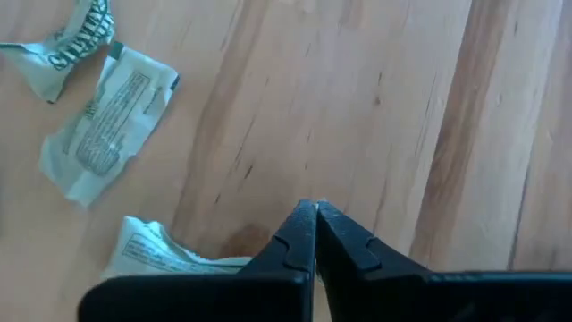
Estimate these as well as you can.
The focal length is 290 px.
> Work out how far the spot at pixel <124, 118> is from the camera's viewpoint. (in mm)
109 millimetres
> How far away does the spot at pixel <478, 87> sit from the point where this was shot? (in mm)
131 millimetres
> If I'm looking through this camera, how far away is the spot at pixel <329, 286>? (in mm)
84 millimetres
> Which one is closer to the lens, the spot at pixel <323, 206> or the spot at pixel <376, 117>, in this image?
the spot at pixel <323, 206>
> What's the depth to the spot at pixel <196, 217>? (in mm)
112 millimetres
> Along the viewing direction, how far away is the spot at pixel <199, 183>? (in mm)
114 millimetres
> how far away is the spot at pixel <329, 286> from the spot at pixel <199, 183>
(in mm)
62 millimetres
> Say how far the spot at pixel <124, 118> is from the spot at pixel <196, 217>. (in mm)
47 millimetres
